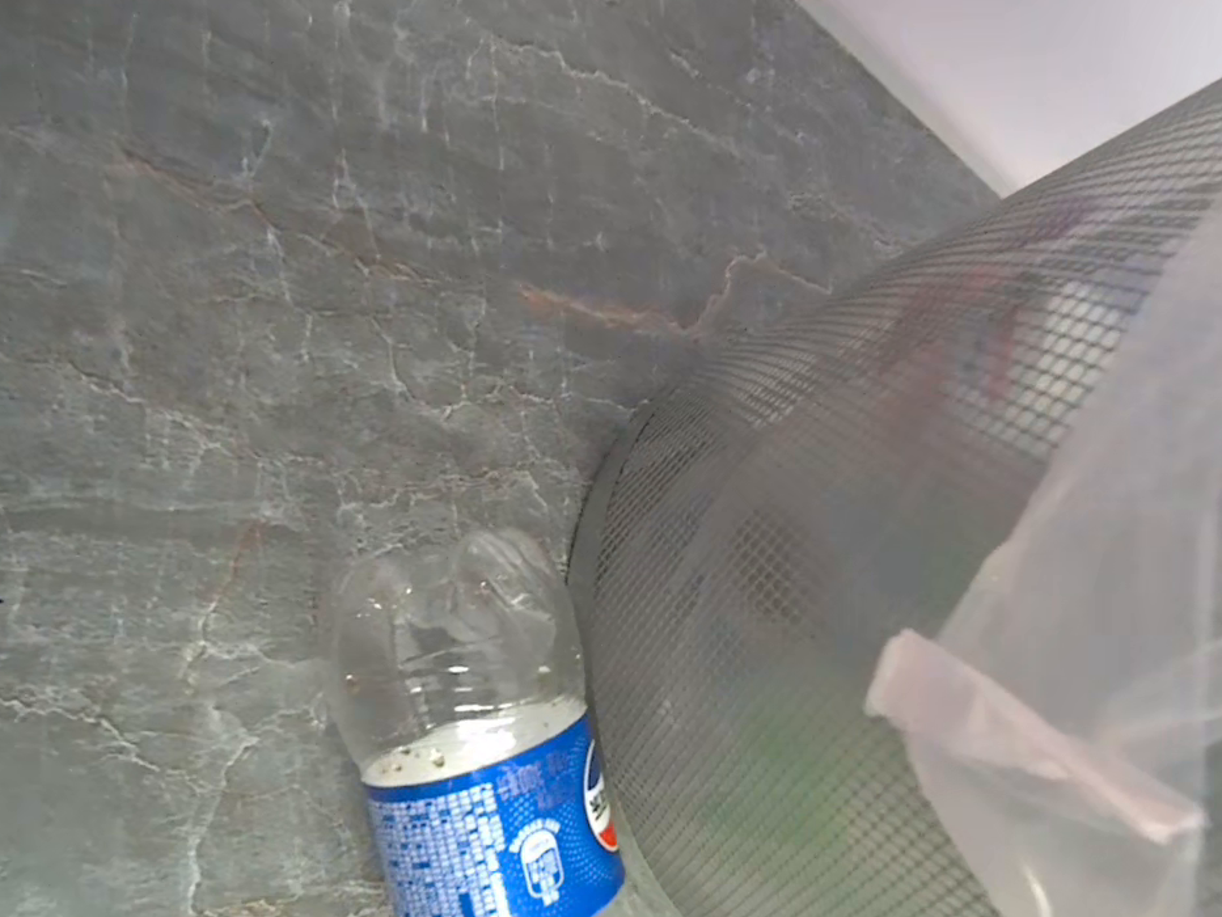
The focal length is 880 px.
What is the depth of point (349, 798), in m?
0.234
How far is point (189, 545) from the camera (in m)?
0.220
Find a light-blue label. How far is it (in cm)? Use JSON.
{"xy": [500, 844], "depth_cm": 19.9}
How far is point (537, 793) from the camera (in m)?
0.204
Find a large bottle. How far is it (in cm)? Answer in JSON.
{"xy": [457, 653], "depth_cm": 19.7}
